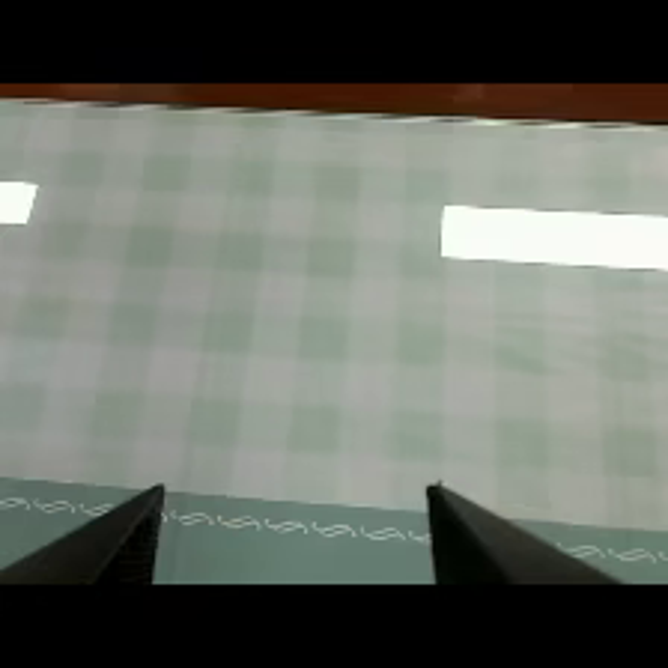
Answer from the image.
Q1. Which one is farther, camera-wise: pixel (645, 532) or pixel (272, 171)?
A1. pixel (272, 171)

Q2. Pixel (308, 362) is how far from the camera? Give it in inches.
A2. 22

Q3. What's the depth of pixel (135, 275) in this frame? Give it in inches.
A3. 23

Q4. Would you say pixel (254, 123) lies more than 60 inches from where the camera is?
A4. nope

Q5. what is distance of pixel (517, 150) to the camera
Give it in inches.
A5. 25

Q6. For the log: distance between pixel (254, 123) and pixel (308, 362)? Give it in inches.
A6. 10

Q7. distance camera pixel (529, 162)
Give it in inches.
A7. 25

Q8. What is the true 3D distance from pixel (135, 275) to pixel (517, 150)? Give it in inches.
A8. 14

